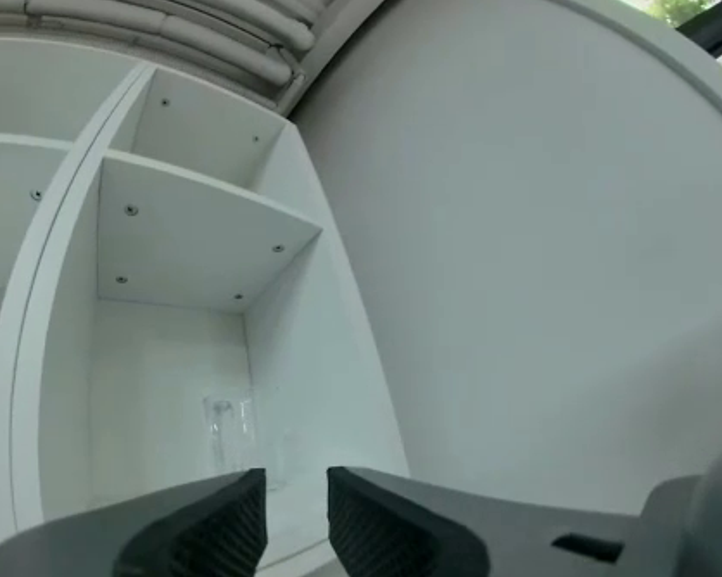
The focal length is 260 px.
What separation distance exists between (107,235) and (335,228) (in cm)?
29.5

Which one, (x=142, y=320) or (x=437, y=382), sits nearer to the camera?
(x=142, y=320)

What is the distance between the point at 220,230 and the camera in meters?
0.29

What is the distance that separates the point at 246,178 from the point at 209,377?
0.46 meters

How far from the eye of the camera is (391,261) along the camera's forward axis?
716 mm

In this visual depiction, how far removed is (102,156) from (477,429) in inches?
27.47

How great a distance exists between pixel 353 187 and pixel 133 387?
826 millimetres

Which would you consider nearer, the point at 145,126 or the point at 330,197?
the point at 145,126

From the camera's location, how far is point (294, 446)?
30.6 centimetres

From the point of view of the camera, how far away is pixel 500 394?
0.47m

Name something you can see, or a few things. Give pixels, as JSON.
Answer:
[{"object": "cup", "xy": [228, 429]}]

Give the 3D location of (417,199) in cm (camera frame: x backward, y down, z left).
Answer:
(-69.9, -23.2, -14.8)

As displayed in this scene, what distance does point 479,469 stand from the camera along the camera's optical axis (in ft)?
1.48

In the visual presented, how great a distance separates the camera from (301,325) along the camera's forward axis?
0.35 m

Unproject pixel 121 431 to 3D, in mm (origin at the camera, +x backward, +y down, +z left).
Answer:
(-211, 175, 303)

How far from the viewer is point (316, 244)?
0.36 meters

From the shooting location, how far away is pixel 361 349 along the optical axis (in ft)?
0.93

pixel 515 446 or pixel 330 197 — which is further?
pixel 330 197
